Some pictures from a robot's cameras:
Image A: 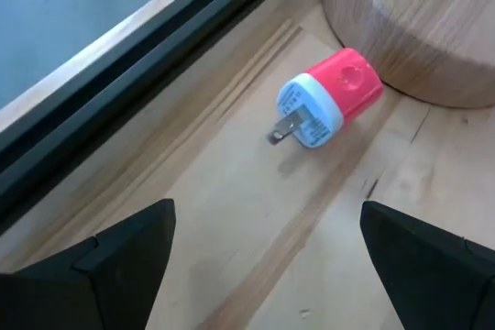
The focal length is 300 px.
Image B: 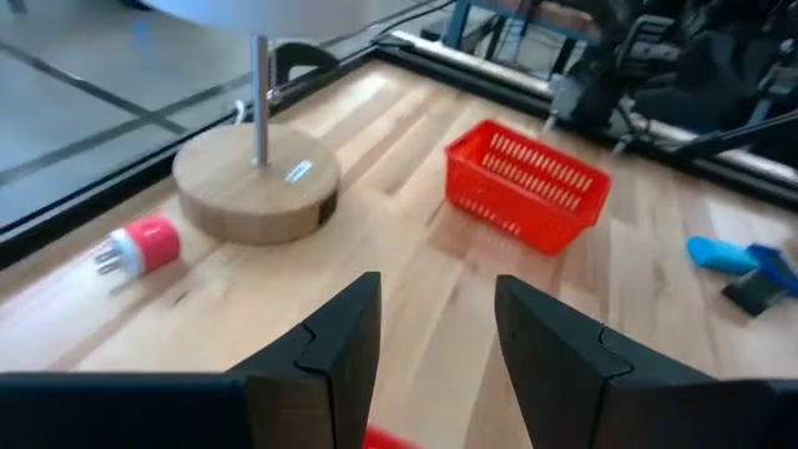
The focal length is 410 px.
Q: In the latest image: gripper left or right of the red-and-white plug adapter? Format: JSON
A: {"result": "right"}
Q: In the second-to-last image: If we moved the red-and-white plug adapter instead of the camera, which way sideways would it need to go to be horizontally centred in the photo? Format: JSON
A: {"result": "left"}
